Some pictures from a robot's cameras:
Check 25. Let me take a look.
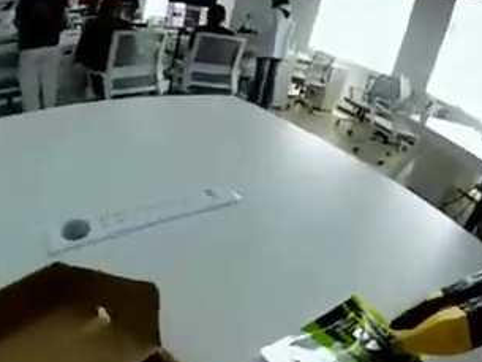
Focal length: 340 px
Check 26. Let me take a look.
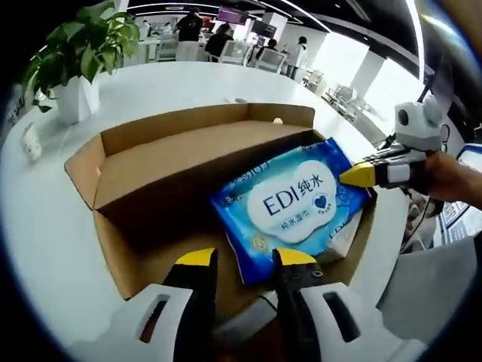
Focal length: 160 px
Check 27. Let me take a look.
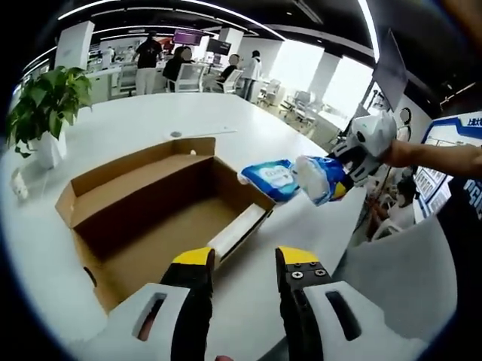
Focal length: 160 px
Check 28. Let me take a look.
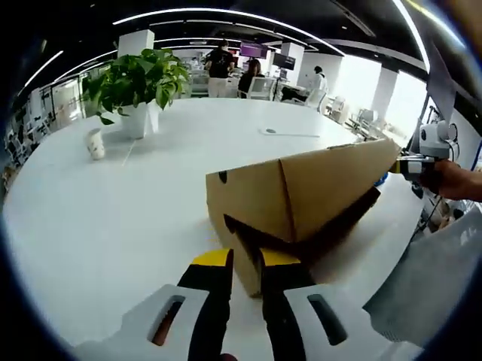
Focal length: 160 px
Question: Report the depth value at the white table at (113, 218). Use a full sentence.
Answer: The scene depth at the white table at (113, 218) is 8.4 inches.

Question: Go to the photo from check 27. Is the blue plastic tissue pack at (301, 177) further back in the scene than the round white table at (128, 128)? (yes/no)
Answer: no

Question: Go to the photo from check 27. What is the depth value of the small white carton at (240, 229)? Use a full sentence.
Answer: Measured from the camera, the small white carton at (240, 229) is 9.1 inches away.

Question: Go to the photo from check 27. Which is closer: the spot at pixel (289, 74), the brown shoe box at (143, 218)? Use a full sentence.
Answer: Looking at the spot at pixel (289, 74) and the brown shoe box at (143, 218), the camera sits closer to the brown shoe box at (143, 218).

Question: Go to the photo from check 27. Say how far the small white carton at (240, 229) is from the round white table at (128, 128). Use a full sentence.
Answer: distance from the small white carton at (240, 229) to the round white table at (128, 128) is roughly 21.1 inches

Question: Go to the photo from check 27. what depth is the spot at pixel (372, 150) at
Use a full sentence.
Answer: The photo places the spot at pixel (372, 150) at a depth of 8.0 inches.

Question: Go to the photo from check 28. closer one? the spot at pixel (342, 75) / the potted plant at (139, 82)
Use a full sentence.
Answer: Of the potted plant at (139, 82) and the spot at pixel (342, 75), the one nearer the lens is the potted plant at (139, 82).

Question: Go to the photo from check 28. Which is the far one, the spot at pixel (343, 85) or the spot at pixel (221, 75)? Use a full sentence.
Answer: Between the spot at pixel (221, 75) and the spot at pixel (343, 85), the one that lies farther from the camera is the spot at pixel (343, 85).

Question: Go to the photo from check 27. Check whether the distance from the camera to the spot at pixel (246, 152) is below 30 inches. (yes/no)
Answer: yes

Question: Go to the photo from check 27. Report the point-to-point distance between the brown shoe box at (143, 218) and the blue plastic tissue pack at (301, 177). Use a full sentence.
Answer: Measured point to point, the brown shoe box at (143, 218) and the blue plastic tissue pack at (301, 177) are 11.1 inches apart.

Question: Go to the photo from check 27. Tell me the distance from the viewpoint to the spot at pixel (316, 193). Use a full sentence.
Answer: From the lens, the spot at pixel (316, 193) is about 9.7 inches away.

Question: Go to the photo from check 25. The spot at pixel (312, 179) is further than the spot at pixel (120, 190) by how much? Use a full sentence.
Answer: From the camera, the spot at pixel (312, 179) is more distant than the spot at pixel (120, 190) by 6.5 inches.

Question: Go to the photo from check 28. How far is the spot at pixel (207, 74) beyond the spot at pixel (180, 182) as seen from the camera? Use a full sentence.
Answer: From the viewpoint, the spot at pixel (207, 74) is farther than the spot at pixel (180, 182) by approximately 82.0 inches.

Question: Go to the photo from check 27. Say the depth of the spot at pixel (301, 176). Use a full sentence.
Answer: The spot at pixel (301, 176) sits 10.4 inches from the camera.

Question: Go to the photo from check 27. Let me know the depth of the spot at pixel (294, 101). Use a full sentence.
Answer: The distance from the camera to the spot at pixel (294, 101) comes out to 160.4 inches.

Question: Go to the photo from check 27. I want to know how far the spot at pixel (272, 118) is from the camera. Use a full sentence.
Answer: The depth of the spot at pixel (272, 118) is 37.0 inches.

